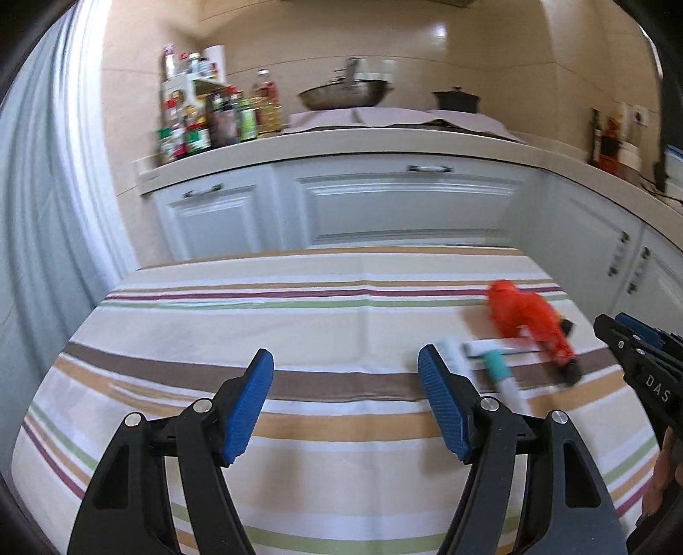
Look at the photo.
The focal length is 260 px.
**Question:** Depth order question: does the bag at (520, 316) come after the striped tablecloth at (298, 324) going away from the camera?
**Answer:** no

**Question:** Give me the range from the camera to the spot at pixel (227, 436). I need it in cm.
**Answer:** The distance from the camera to the spot at pixel (227, 436) is 6.5 centimeters.

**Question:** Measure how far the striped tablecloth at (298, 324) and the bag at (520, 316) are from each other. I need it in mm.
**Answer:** The segment joining the striped tablecloth at (298, 324) and the bag at (520, 316) has a length of 226 millimeters.

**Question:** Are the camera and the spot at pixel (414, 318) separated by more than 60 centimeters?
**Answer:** no

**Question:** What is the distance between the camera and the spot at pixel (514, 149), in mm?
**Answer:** The range from the camera to the spot at pixel (514, 149) is 546 millimeters.

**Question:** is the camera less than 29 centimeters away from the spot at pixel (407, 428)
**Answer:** yes

